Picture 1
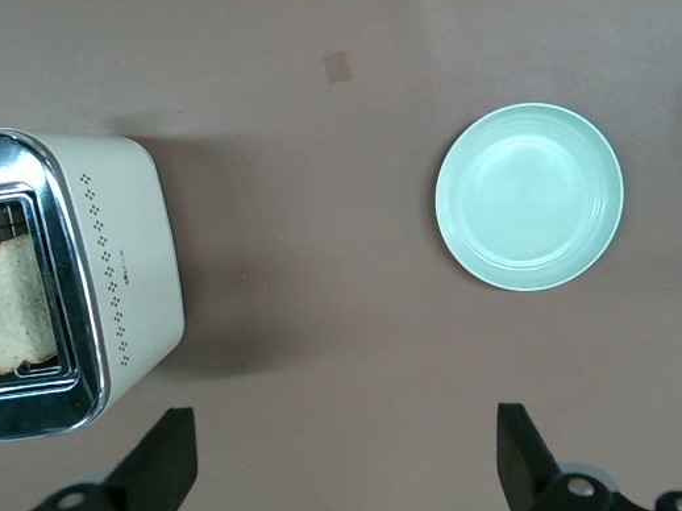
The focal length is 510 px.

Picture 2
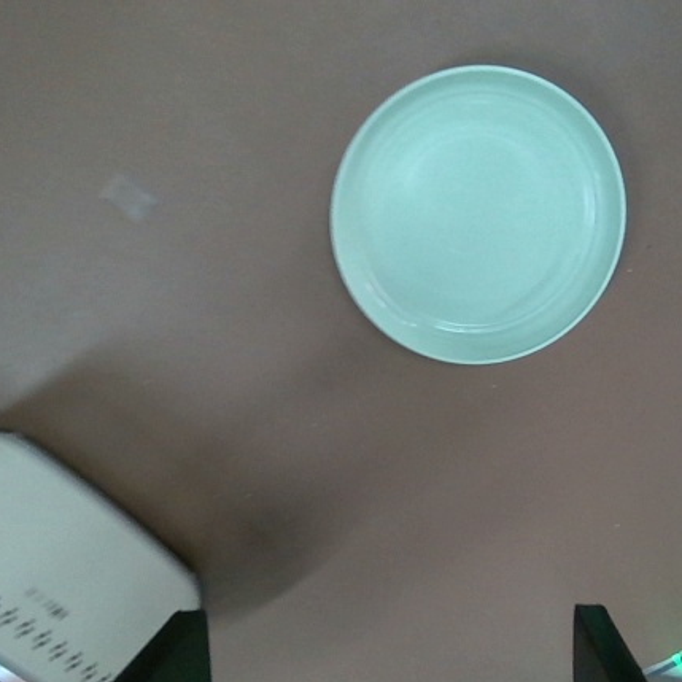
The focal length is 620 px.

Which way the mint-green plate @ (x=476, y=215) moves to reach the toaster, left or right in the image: left.
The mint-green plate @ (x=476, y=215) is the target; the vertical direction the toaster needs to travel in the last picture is up.
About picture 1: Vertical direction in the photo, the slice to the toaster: up.
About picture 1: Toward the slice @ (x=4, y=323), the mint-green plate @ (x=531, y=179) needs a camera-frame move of 443 mm to the left, 122 mm down and 172 mm back.
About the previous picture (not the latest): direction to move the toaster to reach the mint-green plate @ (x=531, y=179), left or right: right
